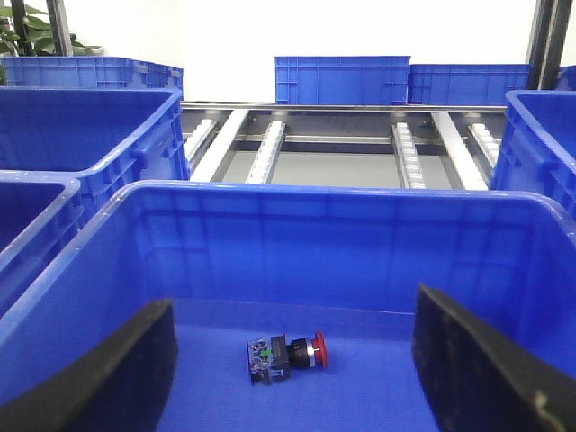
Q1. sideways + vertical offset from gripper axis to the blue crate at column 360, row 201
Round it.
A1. right: 0.07 meters and down: 0.08 meters

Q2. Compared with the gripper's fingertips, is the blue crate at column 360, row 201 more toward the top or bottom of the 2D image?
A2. top

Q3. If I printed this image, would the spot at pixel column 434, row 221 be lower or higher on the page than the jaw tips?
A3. higher

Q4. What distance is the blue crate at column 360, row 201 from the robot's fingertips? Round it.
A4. 0.32 meters

